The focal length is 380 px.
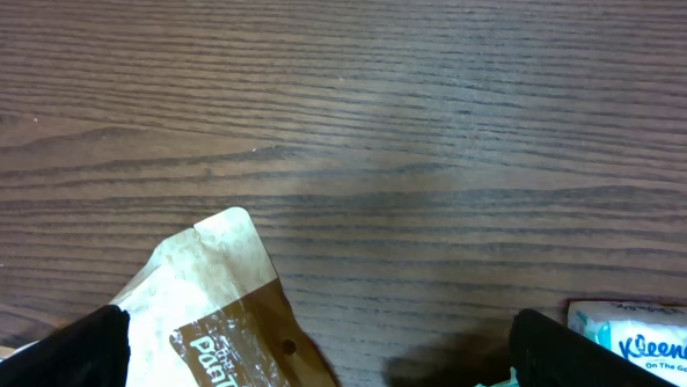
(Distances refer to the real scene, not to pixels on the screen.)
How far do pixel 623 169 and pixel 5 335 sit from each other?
35.9 centimetres

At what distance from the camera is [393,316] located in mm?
189

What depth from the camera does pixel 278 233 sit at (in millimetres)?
195

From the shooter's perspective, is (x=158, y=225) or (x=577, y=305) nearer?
(x=577, y=305)

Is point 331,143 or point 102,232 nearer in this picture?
point 331,143

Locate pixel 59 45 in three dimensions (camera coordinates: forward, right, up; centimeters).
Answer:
(20.6, -16.3, 8.5)

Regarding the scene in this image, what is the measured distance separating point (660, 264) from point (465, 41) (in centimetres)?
13.0

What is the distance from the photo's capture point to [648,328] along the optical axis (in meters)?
0.148

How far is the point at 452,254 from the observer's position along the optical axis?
18.2cm

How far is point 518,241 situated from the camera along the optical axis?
0.578ft

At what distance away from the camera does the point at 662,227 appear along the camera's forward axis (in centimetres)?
16.6

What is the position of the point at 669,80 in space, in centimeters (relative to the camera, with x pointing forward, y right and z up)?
(16.1, 13.6, 4.7)

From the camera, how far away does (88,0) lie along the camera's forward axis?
0.201 metres

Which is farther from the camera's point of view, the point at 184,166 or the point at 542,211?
the point at 184,166

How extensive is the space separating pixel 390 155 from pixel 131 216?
0.489 feet

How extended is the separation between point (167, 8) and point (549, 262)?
0.752ft

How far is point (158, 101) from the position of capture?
19.9cm

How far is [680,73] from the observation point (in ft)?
0.525

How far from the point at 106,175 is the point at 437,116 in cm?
18.4

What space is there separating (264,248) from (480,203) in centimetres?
11.0

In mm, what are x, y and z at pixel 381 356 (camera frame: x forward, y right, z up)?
(192, 19, -83)
